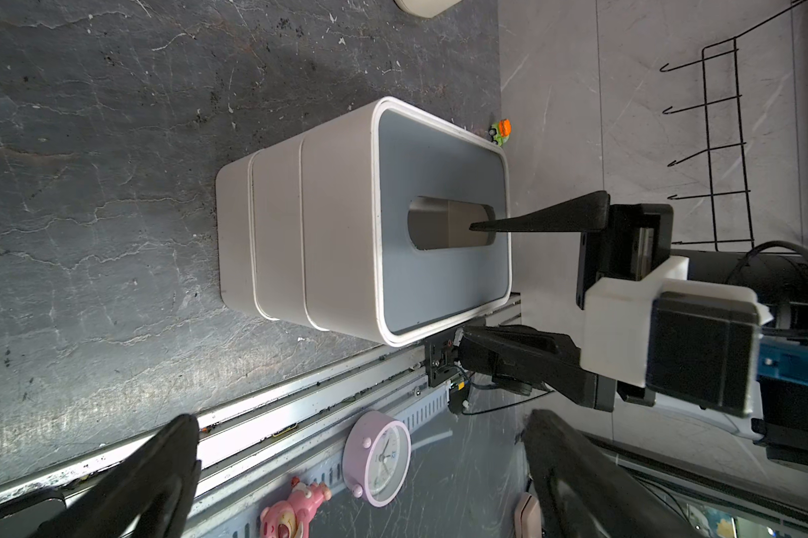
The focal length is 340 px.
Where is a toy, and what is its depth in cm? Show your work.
Pixel: (286, 519)
Endpoints: (269, 507), (308, 528)
Apparent size = √((308 - 269)² + (528 - 507)²) = 44 px
Real size ≈ 3.7 cm
Distance from the camera = focal length × real size / apparent size = 340 × 3.7 / 44 = 28.6 cm
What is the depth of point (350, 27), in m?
0.41
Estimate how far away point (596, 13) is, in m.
0.70
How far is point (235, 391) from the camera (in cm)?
29.4
